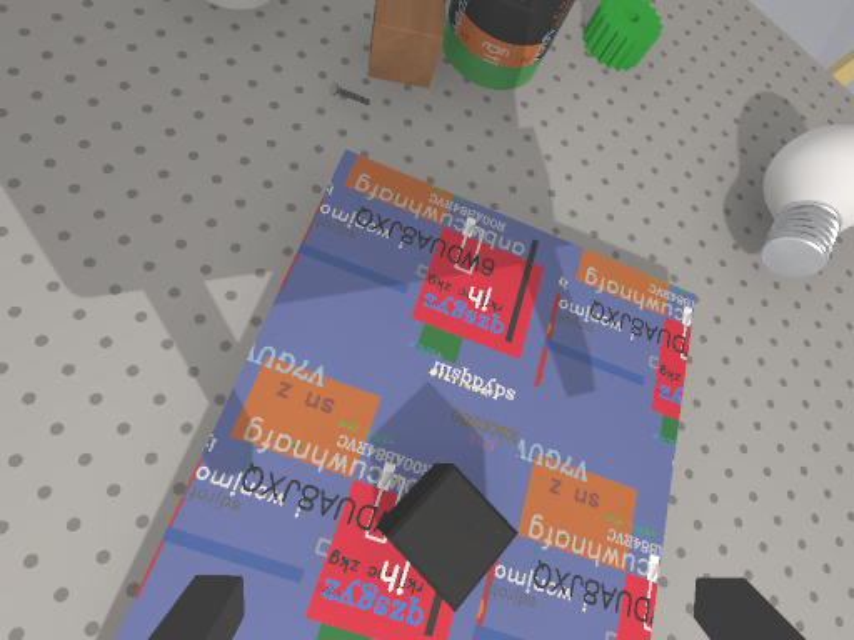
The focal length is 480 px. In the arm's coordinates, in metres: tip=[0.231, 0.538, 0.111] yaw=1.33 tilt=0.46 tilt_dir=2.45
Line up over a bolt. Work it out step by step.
Bolt: pixel (347, 94)
Going straight down, the gripper lands at: (449, 579)
Gap right in the picture ≈ -0.035 m
Gap up in the picture ≈ 0.194 m
Picture right, in the arm's axes = (cos(yaw), sin(yaw)) = (cos(1.33), sin(1.33)) = (0.238, 0.971)
Picture up, in the arm's axes = (-sin(yaw), cos(yaw)) = (-0.971, 0.238)
Move = gap right * picture right + gap up * picture up = -0.035 * (0.238, 0.971) + 0.194 * (-0.971, 0.238) = (-0.197, 0.012) m
New position = tip + move = (0.231, 0.538) + (-0.197, 0.012) = (0.034, 0.550) m
Distance to move = sqrt((-0.197)^2 + 0.012^2) = 0.197 m
Lined up before the move (within 0.02 m)? 0.197 >= 0.02, so no
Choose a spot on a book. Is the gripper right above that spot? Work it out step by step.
Book: pixel (416, 384)
Going straight down, the gripper lands at: (449, 579)
Gap right in the picture ≈ -0.005 m
Gap up in the picture ≈ 0.058 m
Picture right, in the arm's axes = (cos(yaw), sin(yaw)) = (cos(1.33), sin(1.33)) = (0.238, 0.971)
Picture up, in the arm's axes = (-sin(yaw), cos(yaw)) = (-0.971, 0.238)
Move = gap right * picture right + gap up * picture up = -0.005 * (0.238, 0.971) + 0.058 * (-0.971, 0.238) = (-0.058, 0.009) m
New position = tip + move = (0.231, 0.538) + (-0.058, 0.009) = (0.173, 0.547) m
Distance to move = sqrt((-0.058)^2 + 0.009^2) = 0.059 m
Lined up (within 0.02 m)? 0.059 >= 0.02, so no
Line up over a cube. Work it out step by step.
Cube: pixel (447, 532)
Going straight down, the gripper lands at: (449, 579)
Gap right in the picture ≈ -0.001 m
Gap up in the picture ≈ 0.012 m
Picture right, in the arm's axes = (cos(yaw), sin(yaw)) = (cos(1.33), sin(1.33)) = (0.238, 0.971)
Picture up, in the arm's axes = (-sin(yaw), cos(yaw)) = (-0.971, 0.238)
Move = gap right * picture right + gap up * picture up = -0.001 * (0.238, 0.971) + 0.012 * (-0.971, 0.238) = (-0.012, 0.002) m
New position = tip + move = (0.231, 0.538) + (-0.012, 0.002) = (0.219, 0.540) m
Distance to move = sqrt((-0.012)^2 + 0.002^2) = 0.012 m
Lined up before the move (within 0.02 m)? 0.012 < 0.02, so yes
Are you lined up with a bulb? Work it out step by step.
Bulb: pixel (809, 200)
Going straight down, the gripper lands at: (449, 579)
Gap right in the picture ≈ 0.176 m
Gap up in the picture ≈ 0.148 m
Picture right, in the arm's axes = (cos(yaw), sin(yaw)) = (cos(1.33), sin(1.33)) = (0.238, 0.971)
Picture up, in the arm's axes = (-sin(yaw), cos(yaw)) = (-0.971, 0.238)
Move = gap right * picture right + gap up * picture up = 0.176 * (0.238, 0.971) + 0.148 * (-0.971, 0.238) = (-0.102, 0.206) m
New position = tip + move = (0.231, 0.538) + (-0.102, 0.206) = (0.129, 0.744) m
Distance to move = sqrt((-0.102)^2 + 0.206^2) = 0.230 m
Lined up (within 0.02 m)? 0.230 >= 0.02, so no
